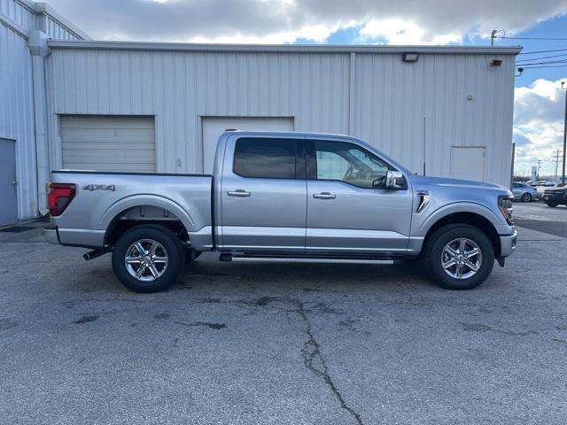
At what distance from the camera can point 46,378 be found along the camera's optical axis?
343cm

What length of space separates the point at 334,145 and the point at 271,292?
2103 mm

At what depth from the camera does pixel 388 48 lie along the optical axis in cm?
1257

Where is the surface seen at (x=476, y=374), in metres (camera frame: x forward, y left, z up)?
(3.55, -1.53, -1.29)

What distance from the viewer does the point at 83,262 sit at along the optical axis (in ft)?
25.5

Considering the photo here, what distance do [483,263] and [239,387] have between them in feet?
13.0

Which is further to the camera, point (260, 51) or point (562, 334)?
point (260, 51)

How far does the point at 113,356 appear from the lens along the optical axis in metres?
3.84

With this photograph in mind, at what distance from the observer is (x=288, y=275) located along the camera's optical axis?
267 inches

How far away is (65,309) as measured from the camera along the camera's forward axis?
16.9 feet

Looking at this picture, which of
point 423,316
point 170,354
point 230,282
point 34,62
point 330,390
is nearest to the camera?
point 330,390

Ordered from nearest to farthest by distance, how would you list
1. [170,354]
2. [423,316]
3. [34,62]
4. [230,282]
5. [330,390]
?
[330,390], [170,354], [423,316], [230,282], [34,62]

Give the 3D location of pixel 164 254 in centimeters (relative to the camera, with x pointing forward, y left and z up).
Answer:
(575, 153, -54)

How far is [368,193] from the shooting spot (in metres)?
5.70

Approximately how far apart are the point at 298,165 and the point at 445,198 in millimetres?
1949

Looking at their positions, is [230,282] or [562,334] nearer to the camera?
[562,334]

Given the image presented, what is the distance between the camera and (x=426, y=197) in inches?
226

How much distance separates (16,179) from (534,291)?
1217 cm

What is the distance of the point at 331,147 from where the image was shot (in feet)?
19.4

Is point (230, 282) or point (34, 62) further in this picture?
point (34, 62)

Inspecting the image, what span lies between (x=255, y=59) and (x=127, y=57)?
11.8 feet

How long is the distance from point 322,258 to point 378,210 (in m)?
0.96

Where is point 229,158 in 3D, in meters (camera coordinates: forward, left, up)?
(5.82, 0.70, 0.71)
